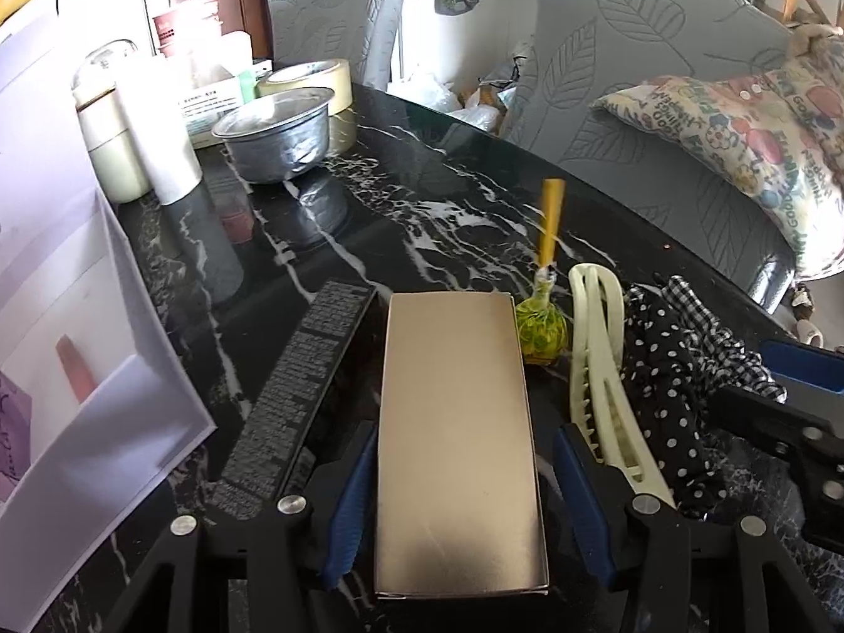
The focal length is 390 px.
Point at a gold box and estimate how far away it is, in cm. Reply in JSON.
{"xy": [457, 514], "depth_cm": 8.1}
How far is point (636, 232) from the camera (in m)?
0.228
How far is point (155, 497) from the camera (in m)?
0.115
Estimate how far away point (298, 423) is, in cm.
12.5
